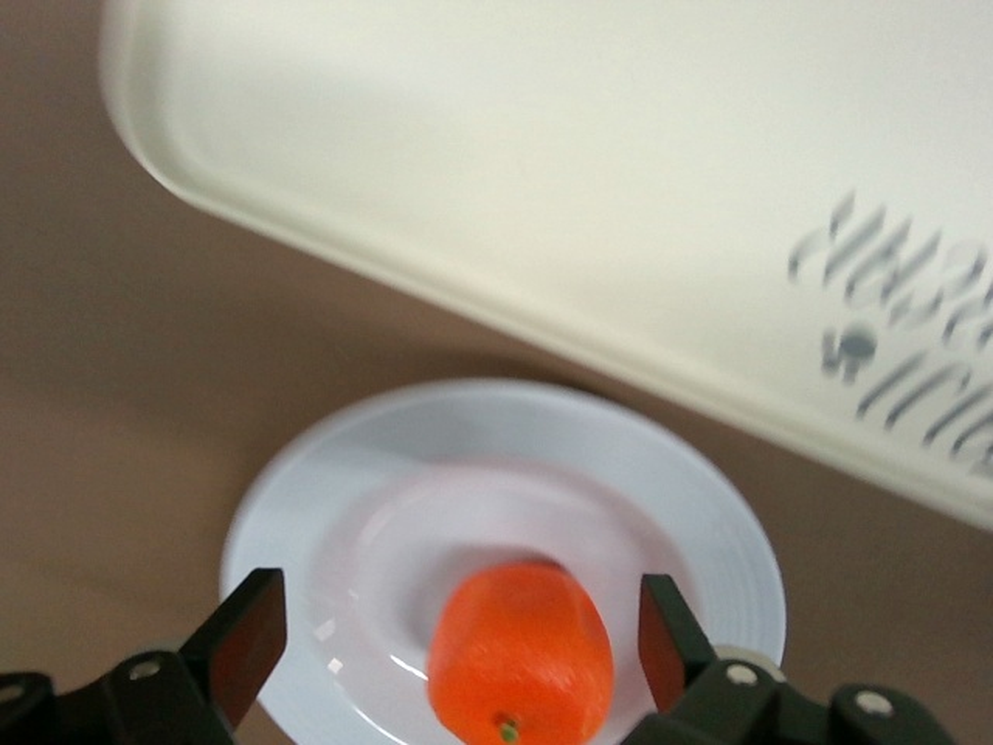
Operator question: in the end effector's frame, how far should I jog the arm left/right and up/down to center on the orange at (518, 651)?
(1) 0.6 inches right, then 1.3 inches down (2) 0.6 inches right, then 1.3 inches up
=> 1
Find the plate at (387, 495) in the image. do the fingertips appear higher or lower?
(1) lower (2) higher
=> 1
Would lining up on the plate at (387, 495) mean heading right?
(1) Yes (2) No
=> 2
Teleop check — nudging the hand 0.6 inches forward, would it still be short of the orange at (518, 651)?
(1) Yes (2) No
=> 1
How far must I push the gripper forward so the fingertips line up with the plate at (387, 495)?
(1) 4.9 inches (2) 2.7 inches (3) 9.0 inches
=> 2
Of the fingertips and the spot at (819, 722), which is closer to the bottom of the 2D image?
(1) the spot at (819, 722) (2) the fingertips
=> 1
